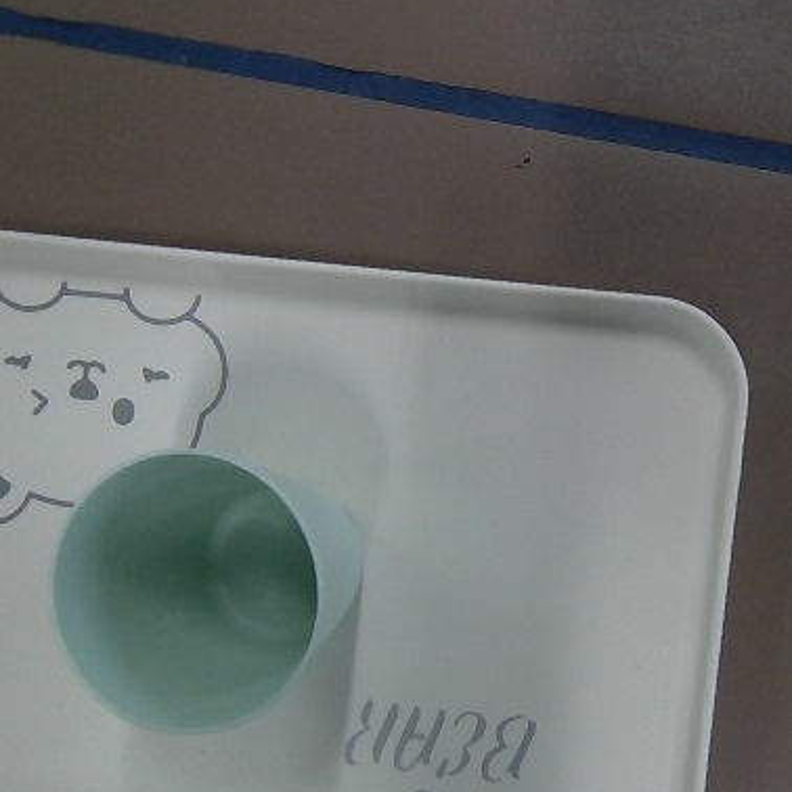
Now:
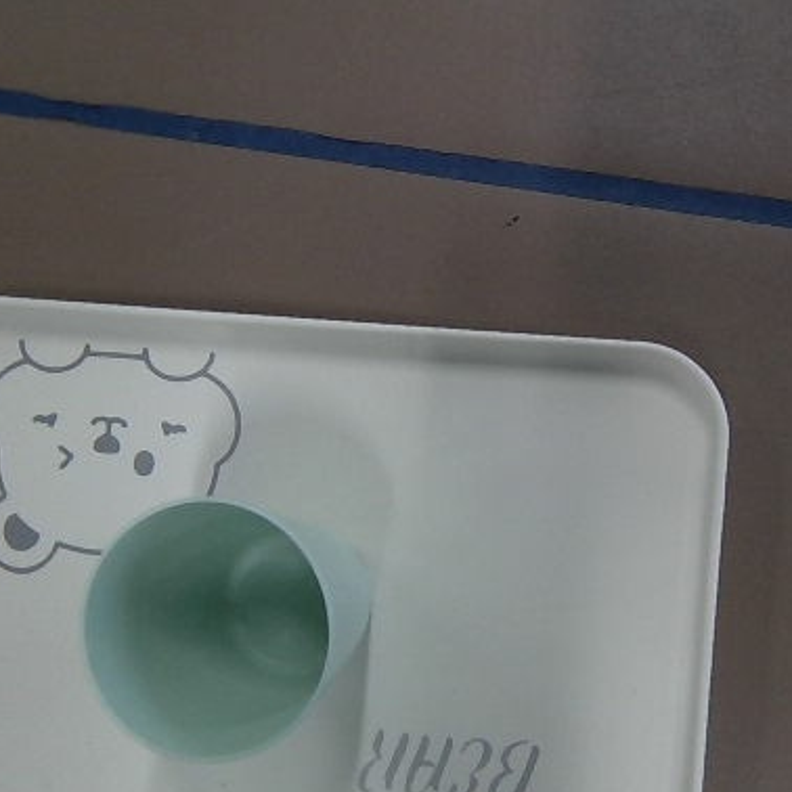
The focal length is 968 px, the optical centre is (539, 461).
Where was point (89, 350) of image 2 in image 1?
[66, 289]
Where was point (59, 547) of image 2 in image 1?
[31, 498]
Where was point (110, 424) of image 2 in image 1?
[87, 368]
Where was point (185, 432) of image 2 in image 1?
[168, 380]
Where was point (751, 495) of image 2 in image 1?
[768, 464]
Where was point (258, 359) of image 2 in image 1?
[247, 303]
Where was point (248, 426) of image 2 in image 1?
[234, 375]
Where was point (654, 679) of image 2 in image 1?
[659, 655]
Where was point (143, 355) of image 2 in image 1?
[124, 295]
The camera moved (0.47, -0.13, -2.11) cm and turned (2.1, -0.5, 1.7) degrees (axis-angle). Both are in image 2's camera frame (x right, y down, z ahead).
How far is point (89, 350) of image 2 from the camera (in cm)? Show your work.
Same point in image 1: (66, 289)
Lens distortion: small
Without the rotation = (66, 289) rotated by (-2.1, 0.5, -1.7) degrees = (75, 340)
Parallax in x = 75 - 89 = -14 px
Pixels from centre = 75 - 539 = -464 px
Depth = (focal length · move right - pixels from centre · move ahead) / parallax = (968 · 0.47 - (-464) · (-2.11)) / (-14) = (454.96 - 979.04) / (-14) = -524.08 / (-14) = 37.4 cm
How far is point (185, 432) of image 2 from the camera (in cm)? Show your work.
Same point in image 1: (168, 380)
Lens distortion: small
Without the rotation = (168, 380) rotated by (-2.1, 0.5, -1.7) degrees = (177, 427)
Parallax in x = 177 - 185 = -8 px, too small to triangulate
Depth ≈ 36.9 cm
